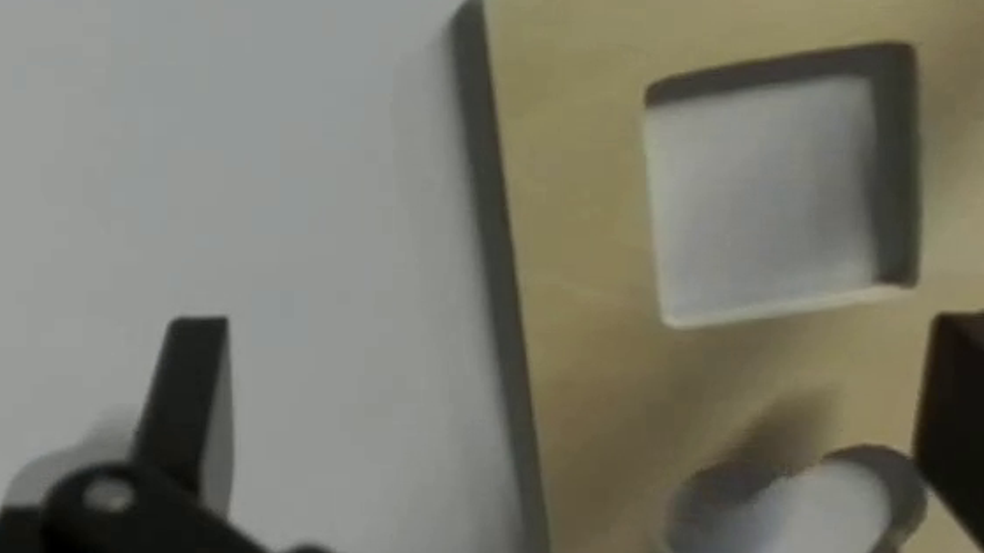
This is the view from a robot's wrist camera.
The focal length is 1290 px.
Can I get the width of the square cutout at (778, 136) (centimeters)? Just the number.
3.5
